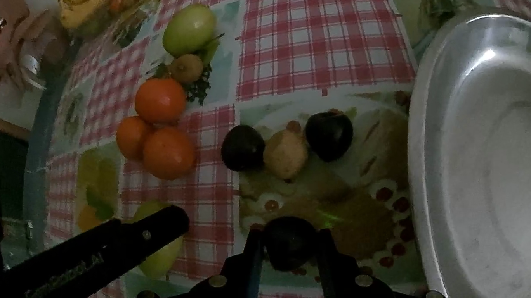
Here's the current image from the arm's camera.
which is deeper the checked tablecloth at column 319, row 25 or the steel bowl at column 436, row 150 It would be the checked tablecloth.
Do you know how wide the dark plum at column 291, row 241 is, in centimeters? That'd be about 2.7 cm.
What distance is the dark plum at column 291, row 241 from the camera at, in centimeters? Looks like 10.9 cm.
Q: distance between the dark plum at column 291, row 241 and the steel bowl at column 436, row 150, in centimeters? About 8.9 cm.
